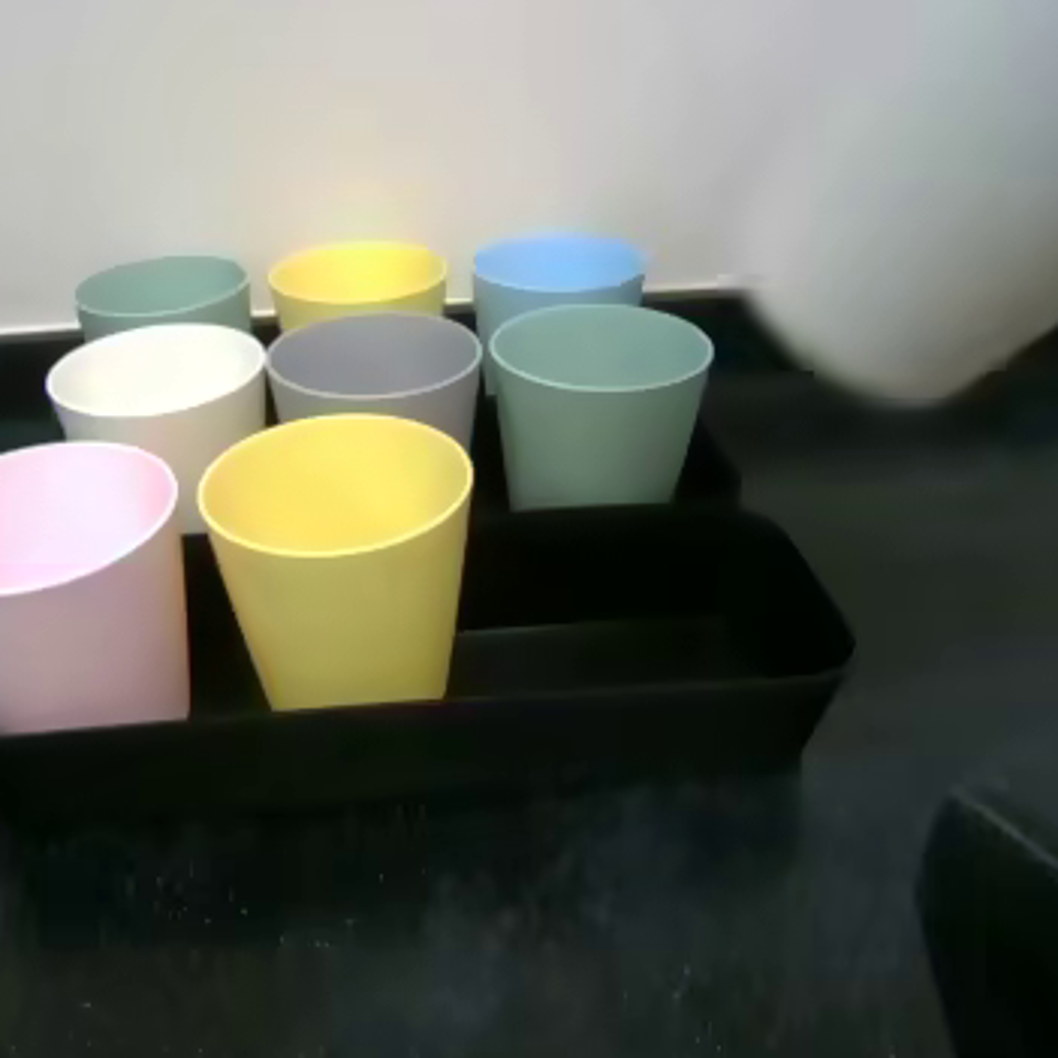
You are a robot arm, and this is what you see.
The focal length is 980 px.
**Question:** Can you tell whether the mint cup at pixel 598,363 is broader than 14 centimetres? Reply YES or NO.
**Answer:** NO

**Question:** Which is closer: the pink cup at pixel 37,541, the tray at pixel 652,634?
**Answer:** the pink cup

**Question:** In this picture, how far from the camera is the blue cup at pixel 586,257?
**Answer:** 44.3 centimetres

**Question:** How far is the blue cup at pixel 586,257 located from the pink cup at pixel 37,541?
**Answer:** 27.7 centimetres

**Question:** I want to know how far the mint cup at pixel 598,363 is from the tray at pixel 652,634.
**Answer:** 10.4 centimetres

